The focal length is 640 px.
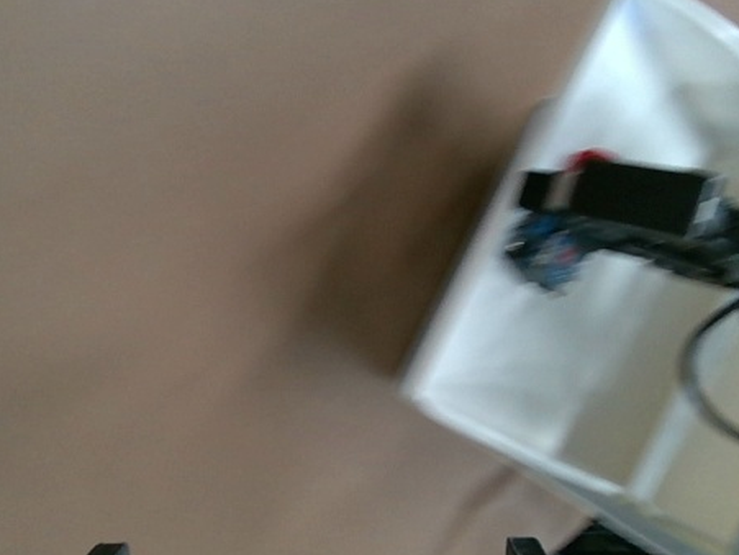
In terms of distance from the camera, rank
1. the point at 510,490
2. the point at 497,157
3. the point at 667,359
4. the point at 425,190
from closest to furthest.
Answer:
the point at 667,359 → the point at 425,190 → the point at 497,157 → the point at 510,490

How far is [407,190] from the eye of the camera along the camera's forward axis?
493 millimetres

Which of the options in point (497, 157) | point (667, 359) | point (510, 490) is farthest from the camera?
point (510, 490)

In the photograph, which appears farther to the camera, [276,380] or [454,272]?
[454,272]

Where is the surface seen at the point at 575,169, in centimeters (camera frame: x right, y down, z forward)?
(11.2, -5.9, 35.0)

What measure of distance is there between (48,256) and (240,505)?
0.803 feet

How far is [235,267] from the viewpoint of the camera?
0.421m

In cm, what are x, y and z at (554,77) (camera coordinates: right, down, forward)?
(15.9, -17.1, 55.7)

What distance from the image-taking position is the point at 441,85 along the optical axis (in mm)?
483

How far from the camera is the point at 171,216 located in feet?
1.261

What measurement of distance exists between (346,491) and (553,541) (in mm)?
421

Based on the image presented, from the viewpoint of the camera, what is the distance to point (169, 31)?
0.355m

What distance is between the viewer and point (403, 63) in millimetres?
456

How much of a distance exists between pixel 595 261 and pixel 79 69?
0.357m

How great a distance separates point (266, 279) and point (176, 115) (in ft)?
0.407

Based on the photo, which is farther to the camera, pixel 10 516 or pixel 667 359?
pixel 667 359

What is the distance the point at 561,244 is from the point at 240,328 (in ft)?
0.716

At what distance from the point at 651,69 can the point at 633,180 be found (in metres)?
0.138

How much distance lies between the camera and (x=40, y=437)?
37.3 cm

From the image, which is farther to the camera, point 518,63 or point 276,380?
point 518,63

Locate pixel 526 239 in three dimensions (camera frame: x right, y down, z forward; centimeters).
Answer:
(9.8, -2.3, 40.0)

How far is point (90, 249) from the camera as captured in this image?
1.185 ft

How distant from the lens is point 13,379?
354 millimetres
